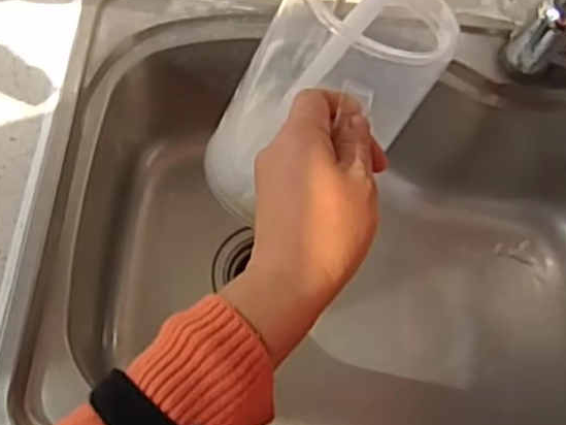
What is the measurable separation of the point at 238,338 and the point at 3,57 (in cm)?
40.6

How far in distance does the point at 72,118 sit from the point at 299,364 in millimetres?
319

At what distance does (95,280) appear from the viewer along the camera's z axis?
0.677 metres

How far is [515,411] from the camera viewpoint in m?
0.721

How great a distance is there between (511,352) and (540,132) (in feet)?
0.707

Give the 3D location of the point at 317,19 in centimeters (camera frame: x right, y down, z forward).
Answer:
(1.9, -11.5, 43.2)

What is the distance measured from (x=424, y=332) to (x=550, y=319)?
0.380 feet

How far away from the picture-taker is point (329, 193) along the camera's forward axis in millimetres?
360

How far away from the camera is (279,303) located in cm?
34.2

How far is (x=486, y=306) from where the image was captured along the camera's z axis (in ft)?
2.519

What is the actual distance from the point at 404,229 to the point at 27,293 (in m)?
0.411

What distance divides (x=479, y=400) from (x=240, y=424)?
0.443 meters

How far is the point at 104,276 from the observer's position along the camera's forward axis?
0.689 metres

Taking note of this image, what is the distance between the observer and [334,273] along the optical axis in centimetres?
35.5

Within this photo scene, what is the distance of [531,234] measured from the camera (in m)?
0.787

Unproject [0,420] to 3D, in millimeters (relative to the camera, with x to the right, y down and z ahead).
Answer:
(-196, 143, 498)

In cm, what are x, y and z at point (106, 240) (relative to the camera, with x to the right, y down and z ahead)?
(-17.3, 2.7, 69.9)

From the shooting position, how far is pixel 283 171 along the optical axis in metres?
0.373
